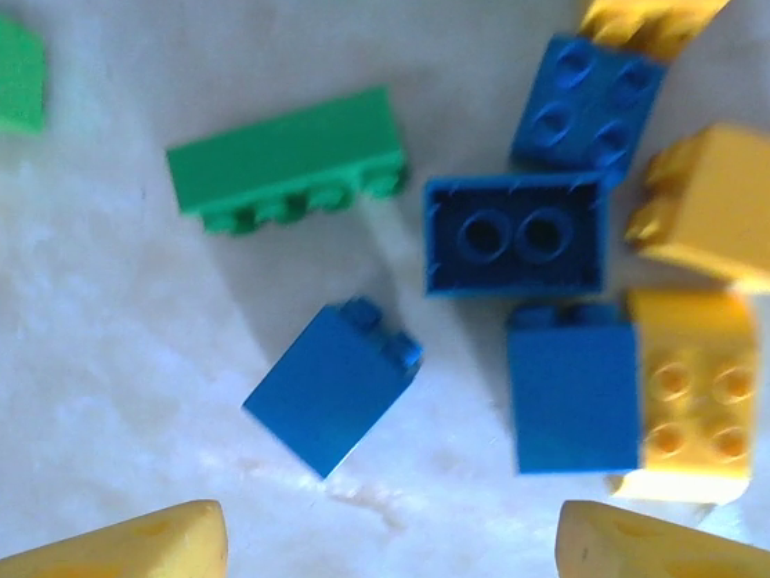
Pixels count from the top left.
### Answer with one object name: which is farther from the gripper's fingertips, the yellow lego at column 737, row 212 or the blue brick at column 347, row 368?
the yellow lego

### Along the image's horizontal axis, which side of the jaws does the yellow brick at column 654, row 20 fall on?
right

### If the blue brick at column 347, row 368 were slid to the yellow brick at column 654, row 20, which way would it move in the image, down or up?
up

